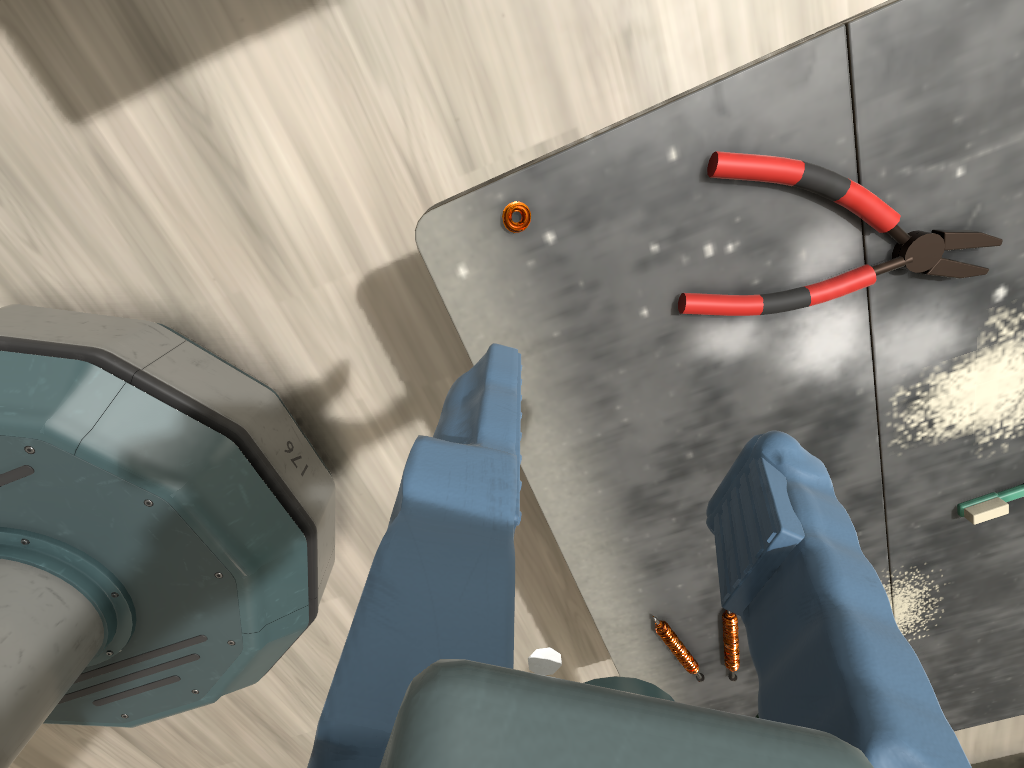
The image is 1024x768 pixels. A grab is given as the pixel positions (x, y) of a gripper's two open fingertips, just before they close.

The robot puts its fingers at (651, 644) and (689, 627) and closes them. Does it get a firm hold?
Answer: Yes

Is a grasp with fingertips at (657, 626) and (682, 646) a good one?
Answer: No

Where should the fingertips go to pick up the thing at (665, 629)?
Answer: [[657, 648], [691, 633]]

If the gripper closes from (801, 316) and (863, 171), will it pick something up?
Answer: Yes

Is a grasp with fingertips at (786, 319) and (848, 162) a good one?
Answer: Yes

